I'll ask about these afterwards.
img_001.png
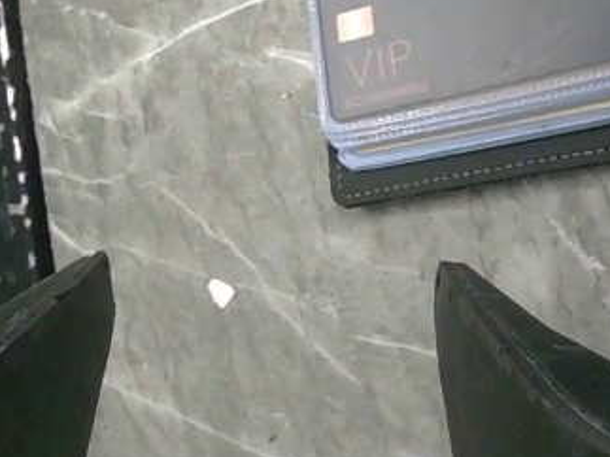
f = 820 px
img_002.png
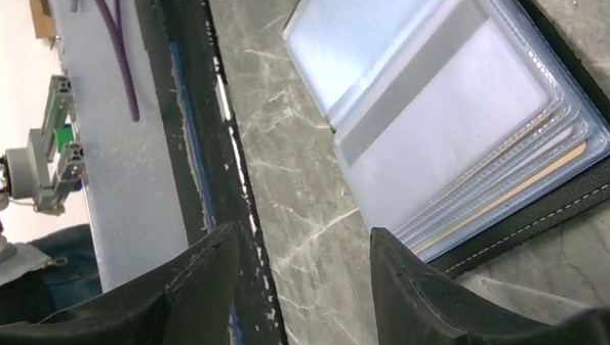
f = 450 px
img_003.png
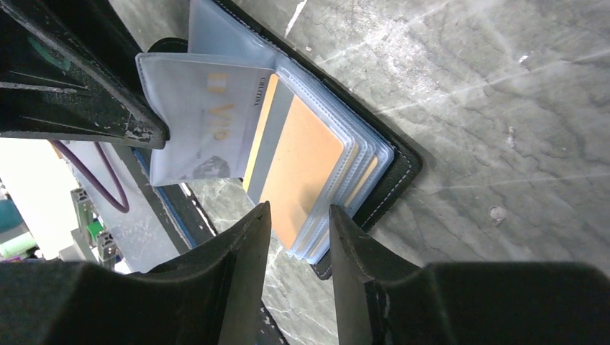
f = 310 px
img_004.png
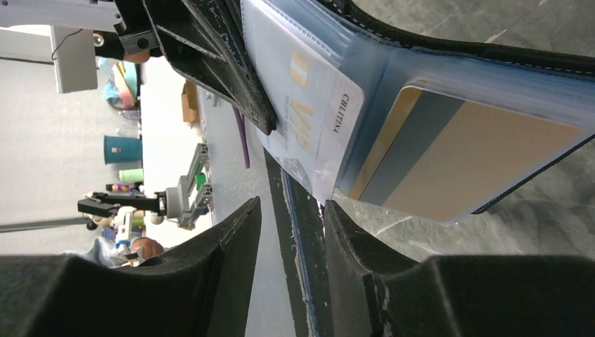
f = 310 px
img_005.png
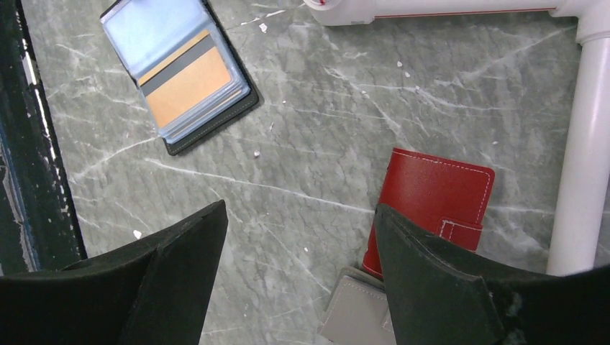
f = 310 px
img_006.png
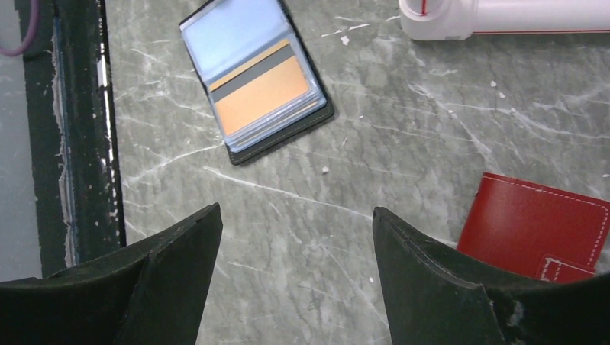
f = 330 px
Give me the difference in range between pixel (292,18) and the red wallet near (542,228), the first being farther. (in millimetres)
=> Approx. 86 mm
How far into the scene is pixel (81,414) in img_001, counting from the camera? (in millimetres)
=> Approx. 129 mm
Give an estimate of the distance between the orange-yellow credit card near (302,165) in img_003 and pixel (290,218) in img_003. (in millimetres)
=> Approx. 35 mm
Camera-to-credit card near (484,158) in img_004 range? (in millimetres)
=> Approx. 104 mm
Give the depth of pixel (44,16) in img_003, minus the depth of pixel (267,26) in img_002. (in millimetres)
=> -146 mm
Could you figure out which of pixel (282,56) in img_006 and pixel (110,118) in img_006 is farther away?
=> Pixel (110,118) in img_006
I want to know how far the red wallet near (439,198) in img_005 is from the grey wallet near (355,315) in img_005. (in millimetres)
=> Approx. 113 mm
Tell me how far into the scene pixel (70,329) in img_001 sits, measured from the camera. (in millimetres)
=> Approx. 122 mm
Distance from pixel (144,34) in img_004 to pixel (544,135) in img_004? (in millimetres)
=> Approx. 186 mm
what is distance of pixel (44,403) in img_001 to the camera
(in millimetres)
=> Approx. 110 mm
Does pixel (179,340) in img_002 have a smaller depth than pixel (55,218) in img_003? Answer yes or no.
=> Yes
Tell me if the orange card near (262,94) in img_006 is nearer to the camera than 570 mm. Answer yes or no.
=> Yes
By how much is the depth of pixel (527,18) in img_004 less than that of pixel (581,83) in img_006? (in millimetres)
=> 73 mm
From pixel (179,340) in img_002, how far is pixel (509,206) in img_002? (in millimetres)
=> Approx. 106 mm
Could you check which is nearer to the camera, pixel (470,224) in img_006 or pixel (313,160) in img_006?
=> Pixel (470,224) in img_006
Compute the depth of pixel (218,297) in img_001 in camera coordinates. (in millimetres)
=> Approx. 277 mm
